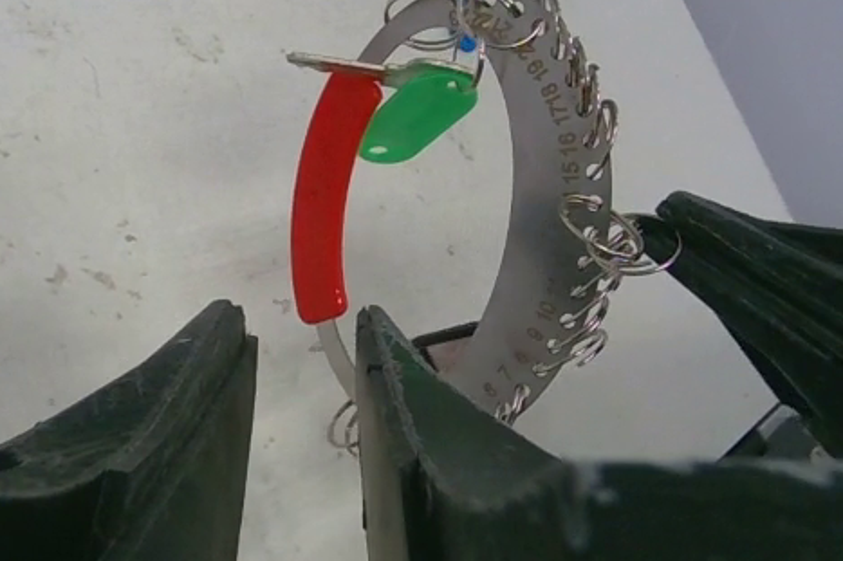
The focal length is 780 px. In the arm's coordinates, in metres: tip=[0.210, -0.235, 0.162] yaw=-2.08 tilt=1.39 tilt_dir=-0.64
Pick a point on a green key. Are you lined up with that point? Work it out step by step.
Green key: at (434, 100)
Spot straight below the gripper: (49, 442)
Error right in the picture ≈ 0.050 m
Error up in the picture ≈ 0.078 m
Picture right, in the arm's axes = (cos(yaw), sin(yaw)) = (cos(-2.08), sin(-2.08)) = (-0.487, -0.873)
Picture up, in the arm's axes = (-sin(yaw), cos(yaw)) = (0.873, -0.487)
Move = error right × picture right + error up × picture up = 0.050 × (-0.487, -0.873) + 0.078 × (0.873, -0.487) = (0.044, -0.082) m
Goal = tip + move = (0.210, -0.235) + (0.044, -0.082) = (0.254, -0.317) m
Length of the move = √(0.044² + (-0.082)²) = 0.093 m
Lined up (within 0.02 m)? 0.093 ≥ 0.02, so no
